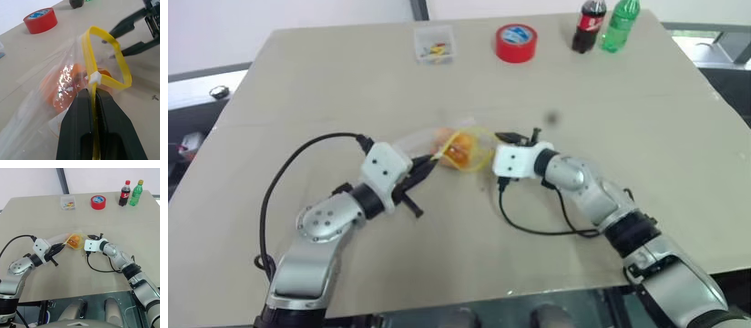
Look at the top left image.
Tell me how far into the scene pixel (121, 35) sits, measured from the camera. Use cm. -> 20.1 centimeters.
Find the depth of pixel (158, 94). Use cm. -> 16.1 centimeters.
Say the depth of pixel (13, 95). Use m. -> 0.233 meters.
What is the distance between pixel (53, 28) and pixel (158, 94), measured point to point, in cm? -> 38.1 centimeters.
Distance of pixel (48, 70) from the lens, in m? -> 0.261 meters.
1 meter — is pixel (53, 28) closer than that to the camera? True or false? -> True.
